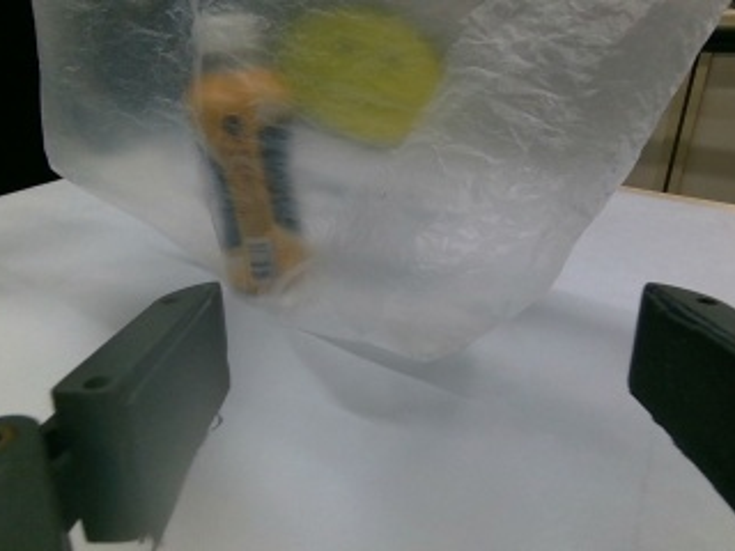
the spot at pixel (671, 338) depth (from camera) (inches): 3.3
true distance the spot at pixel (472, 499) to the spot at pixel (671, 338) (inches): 5.2
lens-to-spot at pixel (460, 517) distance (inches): 7.3
